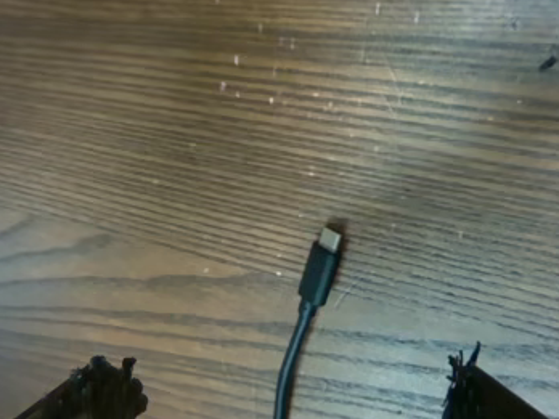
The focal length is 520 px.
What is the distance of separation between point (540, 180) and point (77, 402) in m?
0.137

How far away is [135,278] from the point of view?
23.2 centimetres

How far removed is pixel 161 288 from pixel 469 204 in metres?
0.133

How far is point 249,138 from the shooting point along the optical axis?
0.192 metres

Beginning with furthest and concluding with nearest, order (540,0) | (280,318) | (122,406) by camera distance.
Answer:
(280,318) → (540,0) → (122,406)

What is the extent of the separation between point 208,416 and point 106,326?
2.48 inches

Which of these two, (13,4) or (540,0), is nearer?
(540,0)

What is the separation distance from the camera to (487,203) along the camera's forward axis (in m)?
0.161

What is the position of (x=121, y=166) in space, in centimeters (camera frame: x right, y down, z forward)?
(-6.7, -1.8, 22.1)

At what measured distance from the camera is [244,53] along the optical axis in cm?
18.5

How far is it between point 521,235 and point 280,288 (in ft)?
0.289

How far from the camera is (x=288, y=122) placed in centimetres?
18.4

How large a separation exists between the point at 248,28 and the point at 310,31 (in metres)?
0.024

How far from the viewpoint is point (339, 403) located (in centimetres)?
20.1

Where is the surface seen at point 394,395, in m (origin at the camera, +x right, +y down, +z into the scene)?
(0.042, 0.068, 0.190)

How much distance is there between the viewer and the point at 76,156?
0.759 feet

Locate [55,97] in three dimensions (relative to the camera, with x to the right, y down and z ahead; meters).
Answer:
(-0.098, -0.049, 0.228)

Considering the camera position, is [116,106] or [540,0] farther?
[116,106]

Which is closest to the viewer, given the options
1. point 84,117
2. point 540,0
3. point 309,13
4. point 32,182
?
point 540,0

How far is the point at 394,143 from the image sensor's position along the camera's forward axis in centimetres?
17.0

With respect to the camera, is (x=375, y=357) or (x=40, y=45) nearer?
(x=375, y=357)

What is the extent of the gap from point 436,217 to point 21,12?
0.637ft

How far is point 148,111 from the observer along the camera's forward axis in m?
0.209
